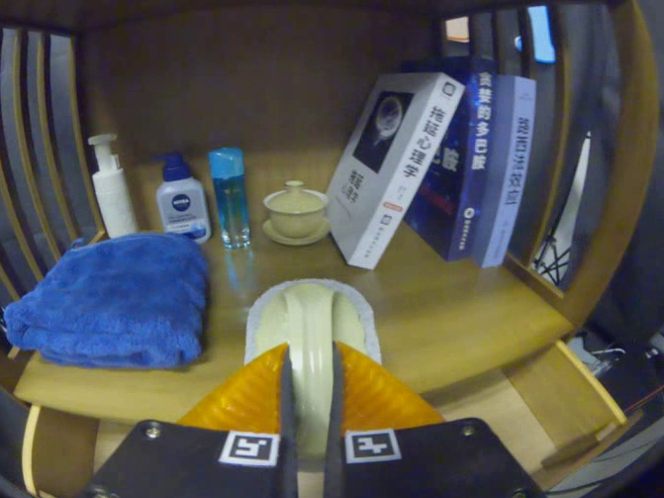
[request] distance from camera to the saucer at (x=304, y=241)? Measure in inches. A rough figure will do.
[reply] 16 in
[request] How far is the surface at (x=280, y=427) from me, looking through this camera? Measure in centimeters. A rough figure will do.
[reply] 8 cm
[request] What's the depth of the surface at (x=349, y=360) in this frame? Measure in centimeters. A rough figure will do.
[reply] 12 cm
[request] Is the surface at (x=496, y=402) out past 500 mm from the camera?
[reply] no
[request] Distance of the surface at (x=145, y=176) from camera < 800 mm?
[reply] yes
